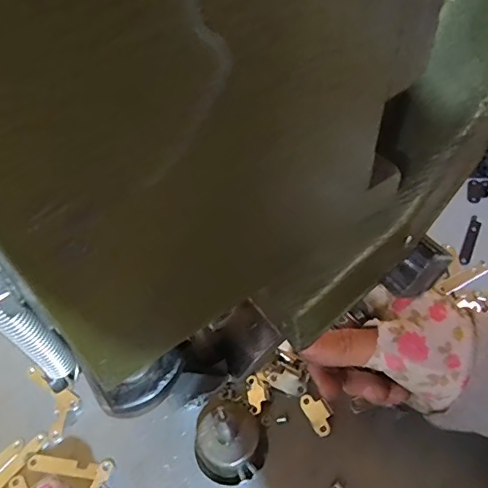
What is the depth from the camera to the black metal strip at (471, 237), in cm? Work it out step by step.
Edge pixels: (476, 216), (462, 264)
Real span parallel to the image plane ≈ 4.3 cm
Apparent span = √((476 − 462)² + (264 − 216)²) = 50 px
Focal length ≈ 480 px
Distance = focal length × real span / apparent span = 480 × 4.3 / 50 = 41.3 cm
